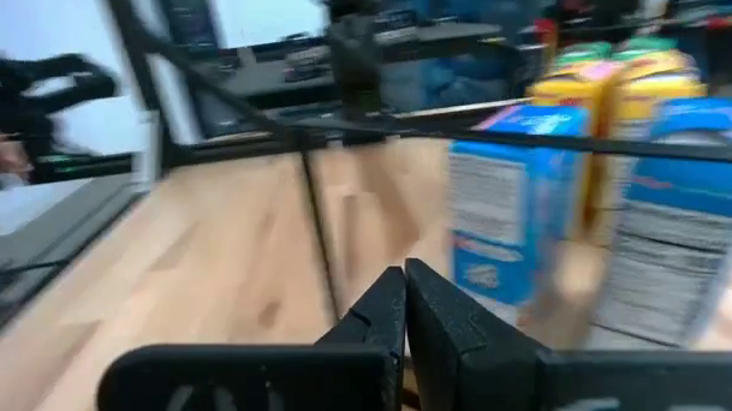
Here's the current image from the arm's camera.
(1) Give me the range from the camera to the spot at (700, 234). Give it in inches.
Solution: I'd say 5.7 inches.
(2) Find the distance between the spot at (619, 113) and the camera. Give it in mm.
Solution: About 251 millimetres from the camera.
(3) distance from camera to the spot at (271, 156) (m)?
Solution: Depth: 0.732 metres.
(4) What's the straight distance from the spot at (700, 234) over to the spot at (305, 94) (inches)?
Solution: Estimated: 40.5 inches.
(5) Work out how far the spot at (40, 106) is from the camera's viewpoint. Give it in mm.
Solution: It's about 685 millimetres away.
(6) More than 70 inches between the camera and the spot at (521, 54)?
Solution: yes
